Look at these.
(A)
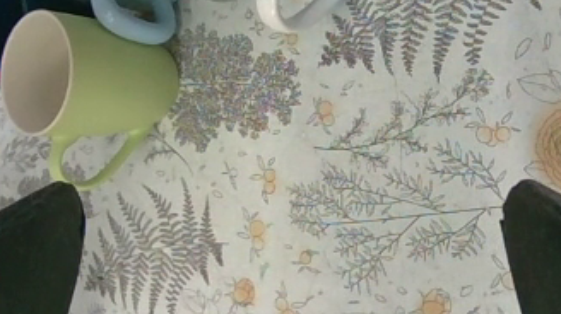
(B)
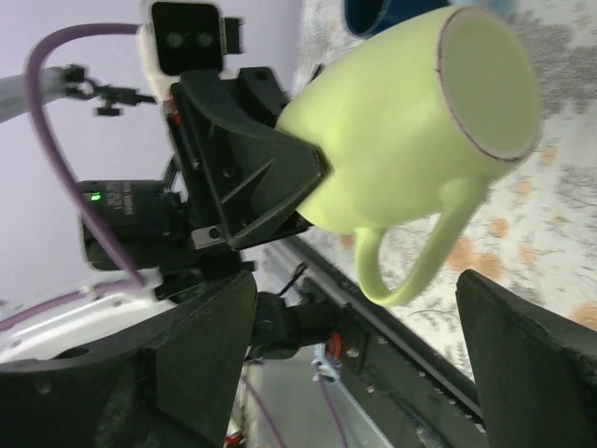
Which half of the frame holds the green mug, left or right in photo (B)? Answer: right
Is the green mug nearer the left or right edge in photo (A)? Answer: left
